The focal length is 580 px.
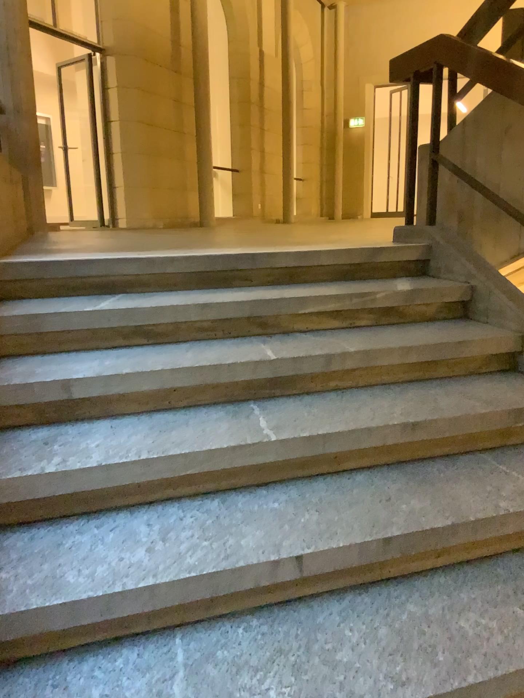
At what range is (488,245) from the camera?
2627mm

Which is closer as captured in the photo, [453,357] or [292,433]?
[292,433]

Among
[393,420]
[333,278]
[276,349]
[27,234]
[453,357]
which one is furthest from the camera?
[27,234]

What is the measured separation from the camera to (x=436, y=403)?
191 cm

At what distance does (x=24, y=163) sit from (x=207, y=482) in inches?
135

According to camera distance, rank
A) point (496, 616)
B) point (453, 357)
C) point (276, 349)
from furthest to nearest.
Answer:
1. point (453, 357)
2. point (276, 349)
3. point (496, 616)

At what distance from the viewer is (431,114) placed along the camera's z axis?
3029 millimetres

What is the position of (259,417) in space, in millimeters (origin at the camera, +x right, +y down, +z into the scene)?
(-5, 237, 1816)

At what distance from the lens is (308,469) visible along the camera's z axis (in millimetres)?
1735

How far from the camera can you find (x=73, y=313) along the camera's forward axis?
2.06 metres

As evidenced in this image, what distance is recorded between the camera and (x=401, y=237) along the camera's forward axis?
289 cm

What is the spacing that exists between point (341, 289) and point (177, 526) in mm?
1294

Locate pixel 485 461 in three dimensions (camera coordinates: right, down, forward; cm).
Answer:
(71, 38, 183)

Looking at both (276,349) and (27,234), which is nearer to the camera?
(276,349)

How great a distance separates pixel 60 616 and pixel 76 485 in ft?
1.18

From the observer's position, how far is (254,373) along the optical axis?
1.96 meters

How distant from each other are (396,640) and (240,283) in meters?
1.57

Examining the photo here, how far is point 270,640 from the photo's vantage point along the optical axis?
1.29 meters

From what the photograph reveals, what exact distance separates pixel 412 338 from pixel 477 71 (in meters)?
1.16

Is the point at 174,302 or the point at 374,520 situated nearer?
the point at 374,520

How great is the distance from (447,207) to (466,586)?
201 cm

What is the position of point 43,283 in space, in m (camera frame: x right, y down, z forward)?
(-0.86, -0.23, 2.29)

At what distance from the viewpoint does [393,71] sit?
2934 millimetres
